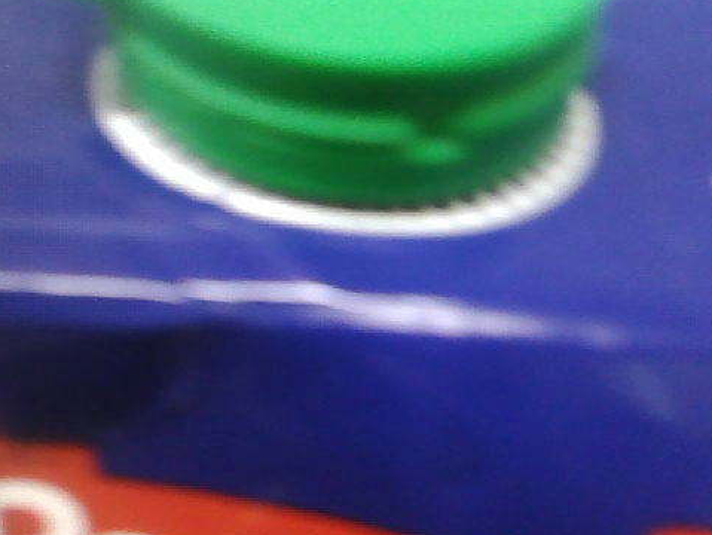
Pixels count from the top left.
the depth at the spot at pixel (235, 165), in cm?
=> The distance from the camera to the spot at pixel (235, 165) is 7.5 centimeters.
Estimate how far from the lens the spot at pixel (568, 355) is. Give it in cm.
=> The spot at pixel (568, 355) lies at roughly 6.7 centimeters from the camera.
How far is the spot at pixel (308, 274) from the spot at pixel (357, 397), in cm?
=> The real-world distance between the spot at pixel (308, 274) and the spot at pixel (357, 397) is approximately 1.3 centimeters.
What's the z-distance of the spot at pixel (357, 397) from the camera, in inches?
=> Seen from the camera, the spot at pixel (357, 397) lies at a depth of 2.7 inches.
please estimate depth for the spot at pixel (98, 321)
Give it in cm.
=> From the lens, the spot at pixel (98, 321) is about 6.7 centimeters away.
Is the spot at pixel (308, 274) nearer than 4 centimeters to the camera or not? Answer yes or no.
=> no
